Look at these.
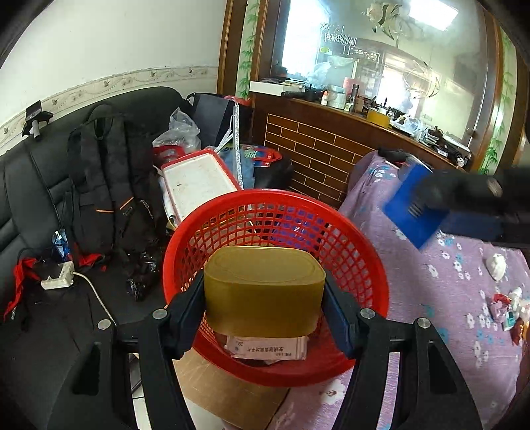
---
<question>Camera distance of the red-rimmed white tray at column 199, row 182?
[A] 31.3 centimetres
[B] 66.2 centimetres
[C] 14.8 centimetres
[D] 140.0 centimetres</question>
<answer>[B] 66.2 centimetres</answer>
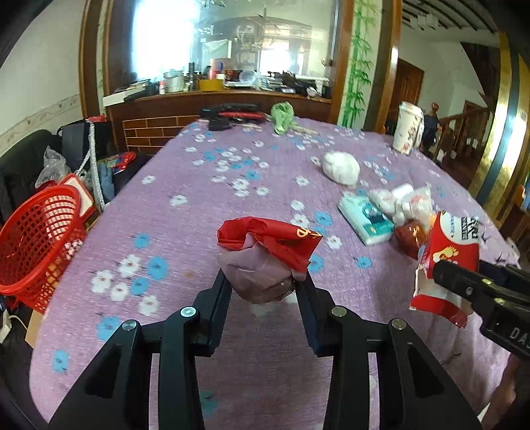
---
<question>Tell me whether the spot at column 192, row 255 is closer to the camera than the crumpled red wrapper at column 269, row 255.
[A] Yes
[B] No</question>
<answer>[B] No</answer>
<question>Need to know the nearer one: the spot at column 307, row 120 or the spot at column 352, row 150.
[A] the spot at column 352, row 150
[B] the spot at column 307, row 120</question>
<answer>[A] the spot at column 352, row 150</answer>
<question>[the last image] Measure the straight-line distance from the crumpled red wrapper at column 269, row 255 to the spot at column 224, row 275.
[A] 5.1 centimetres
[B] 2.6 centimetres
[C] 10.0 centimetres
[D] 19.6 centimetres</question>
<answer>[B] 2.6 centimetres</answer>
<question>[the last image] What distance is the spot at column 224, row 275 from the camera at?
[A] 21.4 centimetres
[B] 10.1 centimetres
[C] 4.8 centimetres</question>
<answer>[B] 10.1 centimetres</answer>
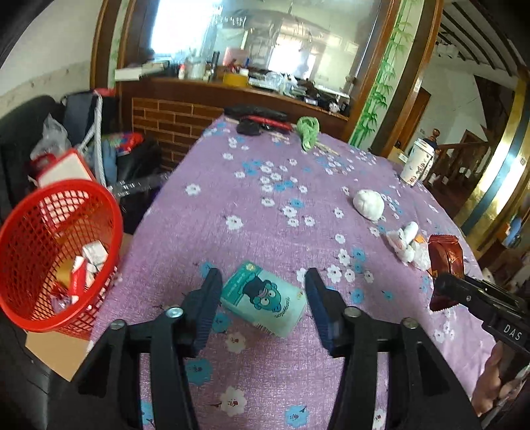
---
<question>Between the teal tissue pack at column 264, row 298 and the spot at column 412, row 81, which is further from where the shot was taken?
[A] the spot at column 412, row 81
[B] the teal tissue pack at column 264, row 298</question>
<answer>[A] the spot at column 412, row 81</answer>
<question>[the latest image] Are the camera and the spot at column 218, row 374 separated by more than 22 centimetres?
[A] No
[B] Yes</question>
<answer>[A] No</answer>
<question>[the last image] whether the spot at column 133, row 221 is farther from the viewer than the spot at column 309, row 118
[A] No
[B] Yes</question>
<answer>[B] Yes</answer>
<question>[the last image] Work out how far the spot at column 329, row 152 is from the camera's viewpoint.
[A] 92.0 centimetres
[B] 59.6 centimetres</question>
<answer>[B] 59.6 centimetres</answer>
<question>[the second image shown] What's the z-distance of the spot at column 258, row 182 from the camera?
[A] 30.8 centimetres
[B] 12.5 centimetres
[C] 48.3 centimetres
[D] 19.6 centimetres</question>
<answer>[A] 30.8 centimetres</answer>
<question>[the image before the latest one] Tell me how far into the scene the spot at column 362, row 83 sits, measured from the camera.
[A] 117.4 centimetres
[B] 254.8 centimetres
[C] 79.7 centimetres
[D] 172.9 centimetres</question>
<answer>[C] 79.7 centimetres</answer>
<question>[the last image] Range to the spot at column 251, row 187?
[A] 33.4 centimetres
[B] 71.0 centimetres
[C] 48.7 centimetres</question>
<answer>[A] 33.4 centimetres</answer>
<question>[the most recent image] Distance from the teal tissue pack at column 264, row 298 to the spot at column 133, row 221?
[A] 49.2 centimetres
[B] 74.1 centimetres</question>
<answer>[B] 74.1 centimetres</answer>
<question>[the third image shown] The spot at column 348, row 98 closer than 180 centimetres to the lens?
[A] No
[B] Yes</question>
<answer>[B] Yes</answer>
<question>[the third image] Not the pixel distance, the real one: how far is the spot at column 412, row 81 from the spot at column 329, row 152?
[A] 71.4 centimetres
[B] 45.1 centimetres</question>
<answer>[A] 71.4 centimetres</answer>
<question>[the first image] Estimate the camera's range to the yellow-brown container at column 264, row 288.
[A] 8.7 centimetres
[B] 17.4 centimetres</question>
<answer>[A] 8.7 centimetres</answer>
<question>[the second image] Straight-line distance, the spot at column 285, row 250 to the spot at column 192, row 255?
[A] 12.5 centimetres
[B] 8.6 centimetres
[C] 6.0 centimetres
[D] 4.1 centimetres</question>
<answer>[A] 12.5 centimetres</answer>
